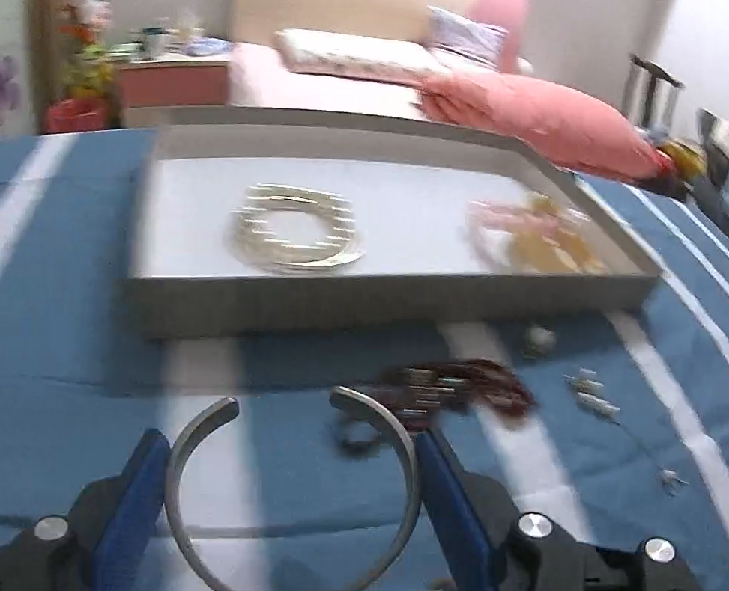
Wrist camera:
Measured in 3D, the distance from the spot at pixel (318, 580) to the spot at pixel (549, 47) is 2.9 meters.
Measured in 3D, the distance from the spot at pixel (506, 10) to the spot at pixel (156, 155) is 2.4 meters.
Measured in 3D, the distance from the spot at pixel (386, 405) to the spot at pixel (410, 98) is 1.6 meters.
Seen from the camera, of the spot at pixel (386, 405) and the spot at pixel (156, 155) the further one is the spot at pixel (156, 155).
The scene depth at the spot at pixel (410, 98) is 1.6 meters.
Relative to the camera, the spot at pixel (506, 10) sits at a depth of 2.0 meters.
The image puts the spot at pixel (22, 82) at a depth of 1.3 meters.
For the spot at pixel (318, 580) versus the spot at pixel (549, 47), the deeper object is the spot at pixel (549, 47).
